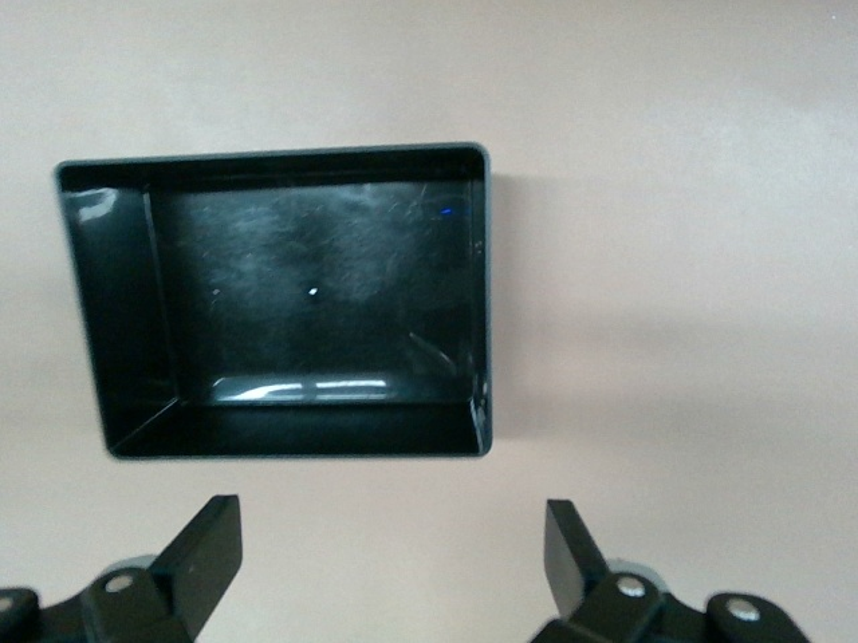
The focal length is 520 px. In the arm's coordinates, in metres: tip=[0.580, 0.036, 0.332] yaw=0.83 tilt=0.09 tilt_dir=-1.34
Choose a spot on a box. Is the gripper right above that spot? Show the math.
Box: at (284, 302)
Where the gripper would land: (435, 318)
Gap right in the image ≈ -0.145 m
Gap up in the image ≈ 0.016 m
Image right, in the arm's axes = (cos(yaw), sin(yaw)) = (cos(0.83), sin(0.83)) = (0.675, 0.738)
Image up, in the arm's axes = (-sin(yaw), cos(yaw)) = (-0.738, 0.675)
Move = gap right × image right + gap up × image up = -0.145 × (0.675, 0.738) + 0.016 × (-0.738, 0.675) = (-0.110, -0.096) m
New position = tip + move = (0.580, 0.036) + (-0.110, -0.096) = (0.470, -0.060) m
Distance to move = √((-0.110)² + (-0.096)²) = 0.146 m
Lined up (within 0.02 m)? 0.146 ≥ 0.02, so no
